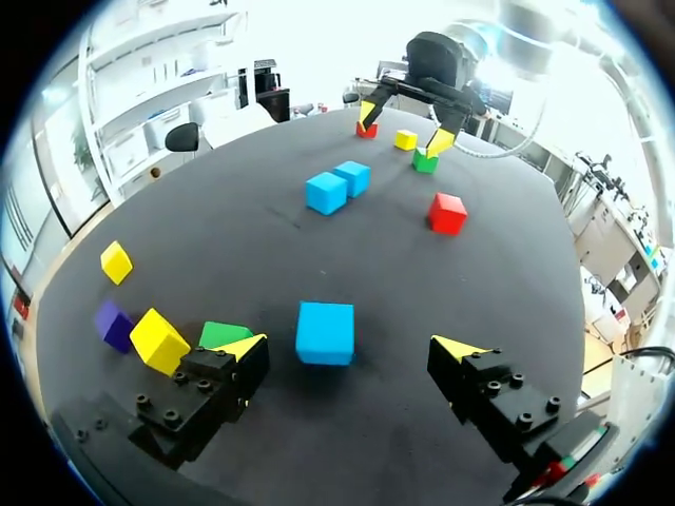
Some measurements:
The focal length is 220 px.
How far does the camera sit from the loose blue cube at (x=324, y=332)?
I'd estimate 11.4 centimetres.
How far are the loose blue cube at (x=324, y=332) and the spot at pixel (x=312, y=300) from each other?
roughly 4.8 centimetres
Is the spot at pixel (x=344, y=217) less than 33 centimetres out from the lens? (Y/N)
Y.
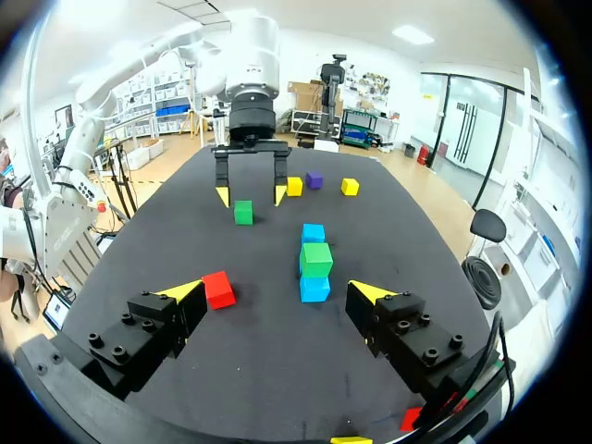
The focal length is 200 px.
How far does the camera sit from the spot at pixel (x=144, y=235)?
I'd estimate 28.2 centimetres.
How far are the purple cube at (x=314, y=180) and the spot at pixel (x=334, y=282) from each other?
roughly 25.8 centimetres
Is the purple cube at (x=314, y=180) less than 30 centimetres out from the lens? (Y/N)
N.
